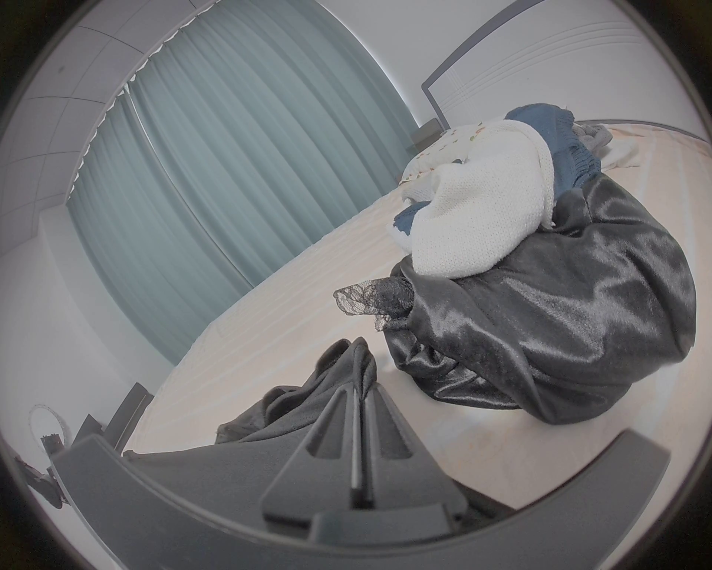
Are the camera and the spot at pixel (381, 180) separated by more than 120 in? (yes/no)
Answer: no
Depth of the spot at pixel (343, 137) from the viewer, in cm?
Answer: The spot at pixel (343, 137) sits about 110.3 cm away.
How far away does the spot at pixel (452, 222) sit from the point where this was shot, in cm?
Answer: Maybe 12.2 cm.
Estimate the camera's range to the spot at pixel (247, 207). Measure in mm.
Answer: It's 1184 mm away.
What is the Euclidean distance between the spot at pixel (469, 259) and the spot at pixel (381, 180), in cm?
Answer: Estimated: 138.4 cm.
